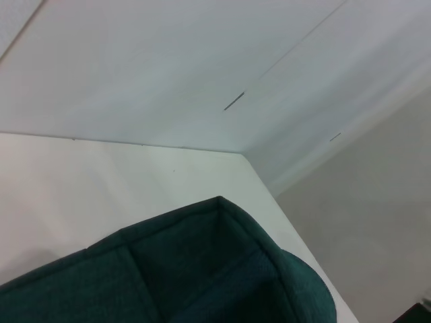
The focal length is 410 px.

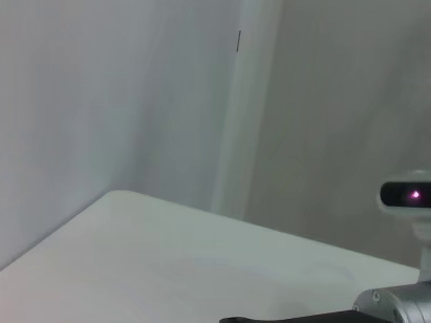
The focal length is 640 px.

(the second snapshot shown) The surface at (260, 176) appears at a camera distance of 1555 millimetres.
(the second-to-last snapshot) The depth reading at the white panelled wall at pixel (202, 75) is 527 millimetres.
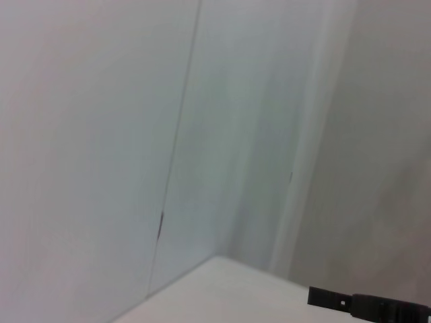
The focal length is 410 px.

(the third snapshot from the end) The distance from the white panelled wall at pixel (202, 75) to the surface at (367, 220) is 1181 millimetres.
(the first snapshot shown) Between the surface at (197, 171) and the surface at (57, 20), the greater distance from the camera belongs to the surface at (197, 171).
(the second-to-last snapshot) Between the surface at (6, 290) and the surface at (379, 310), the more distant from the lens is the surface at (6, 290).
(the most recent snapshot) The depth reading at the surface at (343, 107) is 1460 millimetres.
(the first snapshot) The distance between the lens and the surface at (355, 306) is 1544 millimetres.
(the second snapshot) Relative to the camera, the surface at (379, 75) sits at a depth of 1428 millimetres.
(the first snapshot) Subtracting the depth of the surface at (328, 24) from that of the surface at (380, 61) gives 274 millimetres.
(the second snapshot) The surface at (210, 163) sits 1211 millimetres from the camera.
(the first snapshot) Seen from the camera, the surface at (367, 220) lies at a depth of 1505 millimetres.
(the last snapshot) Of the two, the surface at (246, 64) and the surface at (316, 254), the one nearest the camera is the surface at (246, 64).
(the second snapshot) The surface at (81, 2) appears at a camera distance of 638 millimetres.
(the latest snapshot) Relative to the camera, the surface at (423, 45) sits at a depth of 1368 millimetres.
